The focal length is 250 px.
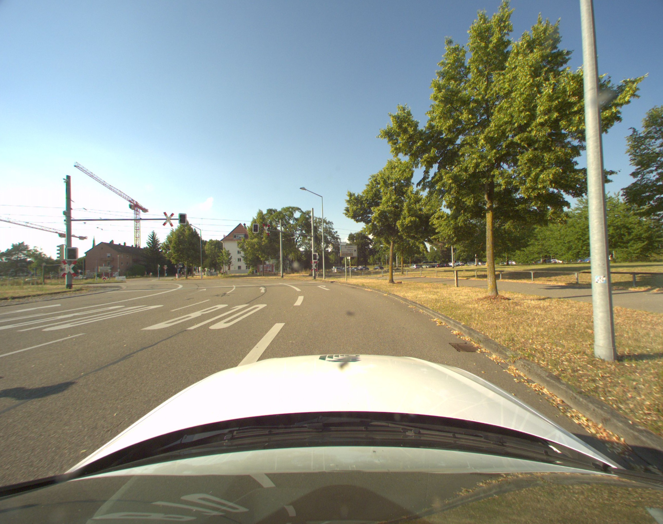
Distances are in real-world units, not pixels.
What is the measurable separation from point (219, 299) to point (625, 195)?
17.1 m

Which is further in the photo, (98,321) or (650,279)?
(650,279)

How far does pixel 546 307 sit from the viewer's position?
23.6ft

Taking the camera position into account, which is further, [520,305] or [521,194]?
[520,305]

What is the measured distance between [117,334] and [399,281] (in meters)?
18.5

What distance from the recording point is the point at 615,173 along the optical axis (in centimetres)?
606

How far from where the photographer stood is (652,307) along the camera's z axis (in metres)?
6.51

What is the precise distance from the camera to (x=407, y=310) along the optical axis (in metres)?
8.11

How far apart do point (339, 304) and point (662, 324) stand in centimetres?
808

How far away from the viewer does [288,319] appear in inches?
282

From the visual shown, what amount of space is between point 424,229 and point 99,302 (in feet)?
62.9

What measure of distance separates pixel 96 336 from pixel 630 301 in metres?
14.5

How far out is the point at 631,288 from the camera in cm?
969

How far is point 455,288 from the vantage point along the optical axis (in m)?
13.3

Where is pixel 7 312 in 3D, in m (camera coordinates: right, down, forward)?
(-12.72, 2.00, 9.59)

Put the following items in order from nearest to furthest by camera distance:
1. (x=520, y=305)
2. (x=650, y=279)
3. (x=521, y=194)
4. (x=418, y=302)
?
(x=521, y=194)
(x=520, y=305)
(x=418, y=302)
(x=650, y=279)

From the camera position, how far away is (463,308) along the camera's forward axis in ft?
24.7

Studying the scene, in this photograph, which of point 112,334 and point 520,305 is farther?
point 520,305

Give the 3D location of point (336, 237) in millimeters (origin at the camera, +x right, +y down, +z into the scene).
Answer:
(157, -5326, 57953)

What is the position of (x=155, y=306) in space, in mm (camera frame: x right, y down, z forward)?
(-7561, 1896, 10370)

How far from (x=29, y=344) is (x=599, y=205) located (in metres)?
10.9

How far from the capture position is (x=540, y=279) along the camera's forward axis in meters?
15.4

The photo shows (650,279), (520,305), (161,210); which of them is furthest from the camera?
(161,210)
